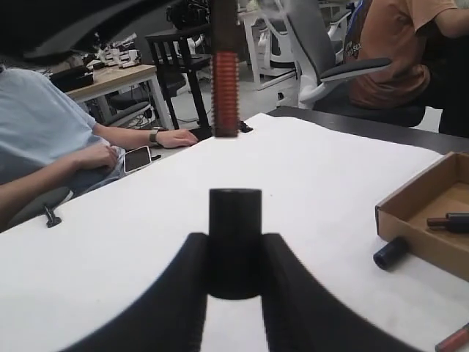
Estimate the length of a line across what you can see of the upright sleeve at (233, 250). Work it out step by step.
Real size ≈ 3.4 cm
Edges: (232, 299), (236, 189)
Size in pixels = sqrt((236 - 232)^2 + (299 - 189)^2) = 110 px
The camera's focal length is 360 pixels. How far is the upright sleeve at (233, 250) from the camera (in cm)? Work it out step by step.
Depth = focal length * real size / size in pixels = 360 * 3.4 / 110 = 11.1 cm
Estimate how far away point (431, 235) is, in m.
0.338
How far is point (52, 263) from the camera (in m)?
0.488
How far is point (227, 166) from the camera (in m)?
0.637
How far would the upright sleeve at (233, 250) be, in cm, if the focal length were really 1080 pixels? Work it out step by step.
Depth = focal length * real size / size in pixels = 1080 * 3.4 / 110 = 33.4 cm
